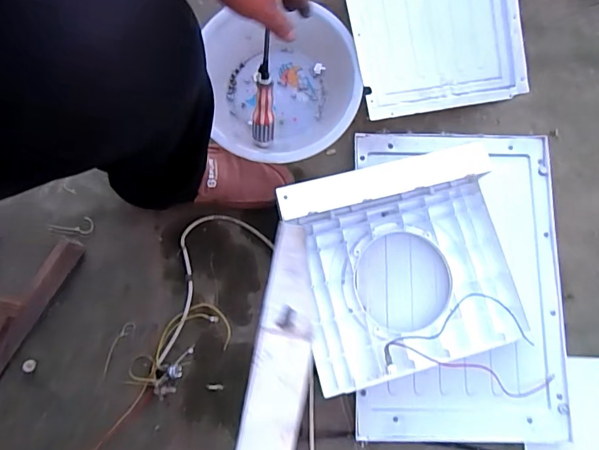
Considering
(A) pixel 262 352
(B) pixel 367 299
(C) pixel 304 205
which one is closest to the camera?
(A) pixel 262 352

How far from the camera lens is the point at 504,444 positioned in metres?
0.651

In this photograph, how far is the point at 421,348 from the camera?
61.4 cm

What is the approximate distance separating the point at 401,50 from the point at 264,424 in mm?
605

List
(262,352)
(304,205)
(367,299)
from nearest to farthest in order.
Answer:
(262,352), (304,205), (367,299)

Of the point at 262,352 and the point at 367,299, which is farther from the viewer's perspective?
the point at 367,299

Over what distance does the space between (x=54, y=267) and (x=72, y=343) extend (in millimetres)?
114

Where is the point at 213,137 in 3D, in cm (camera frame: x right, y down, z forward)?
(-12.2, -12.8, 64.8)

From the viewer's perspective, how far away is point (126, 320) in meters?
0.697

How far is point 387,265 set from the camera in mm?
660

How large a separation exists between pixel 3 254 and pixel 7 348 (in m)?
0.130

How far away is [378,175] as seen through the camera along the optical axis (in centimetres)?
59.0

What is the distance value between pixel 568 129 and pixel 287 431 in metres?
0.698

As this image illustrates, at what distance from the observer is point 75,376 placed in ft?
2.248

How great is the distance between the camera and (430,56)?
681mm

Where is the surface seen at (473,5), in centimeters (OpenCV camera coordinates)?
(28.3, -35.6, 68.8)

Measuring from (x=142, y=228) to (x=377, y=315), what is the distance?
0.377 meters

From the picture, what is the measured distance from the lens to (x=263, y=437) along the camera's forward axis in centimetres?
21.3

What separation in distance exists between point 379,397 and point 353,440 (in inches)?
2.83

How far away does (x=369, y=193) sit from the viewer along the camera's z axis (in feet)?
1.926

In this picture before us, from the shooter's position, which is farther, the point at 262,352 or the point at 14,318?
the point at 14,318

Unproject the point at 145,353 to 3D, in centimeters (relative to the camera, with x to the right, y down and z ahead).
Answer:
(-22.0, 18.1, 68.7)
